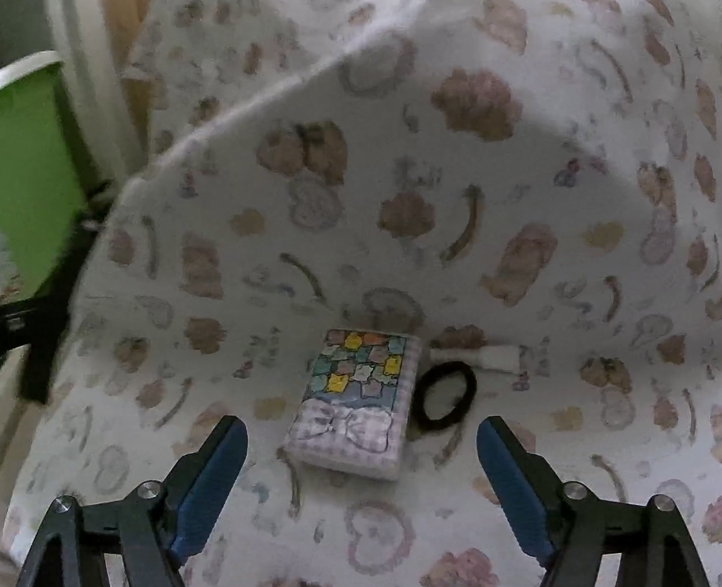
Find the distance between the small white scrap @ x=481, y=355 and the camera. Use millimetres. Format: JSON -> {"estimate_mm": 183}
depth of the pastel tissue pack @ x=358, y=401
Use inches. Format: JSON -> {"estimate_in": 5.8}
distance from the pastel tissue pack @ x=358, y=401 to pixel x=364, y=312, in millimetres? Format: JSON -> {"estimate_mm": 57}
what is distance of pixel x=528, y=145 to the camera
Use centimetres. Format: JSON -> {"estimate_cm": 11.3}
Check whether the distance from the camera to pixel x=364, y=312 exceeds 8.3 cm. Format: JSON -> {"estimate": true}
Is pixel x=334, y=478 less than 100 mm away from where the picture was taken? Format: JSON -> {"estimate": false}
